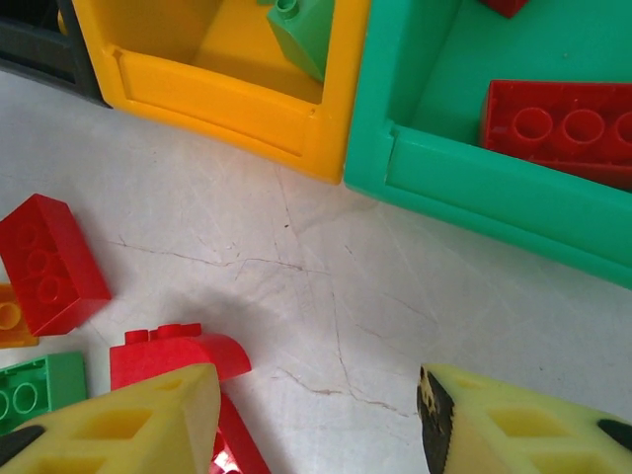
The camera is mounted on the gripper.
1. Which is at less depth: point (384, 139) or point (44, 402)?
Point (384, 139)
2. What's the distance between point (456, 346) and point (384, 139)?
87 mm
3. What is the direct line distance between point (315, 315) and point (513, 374)?
81 mm
4. What's the distance to point (315, 315) from the camera position?
170 mm
5. If I drew a straight line from point (459, 111) to point (44, 402), how long would it be?
224 mm
6. How far is point (615, 53) from me, looking through this camera?
157 mm
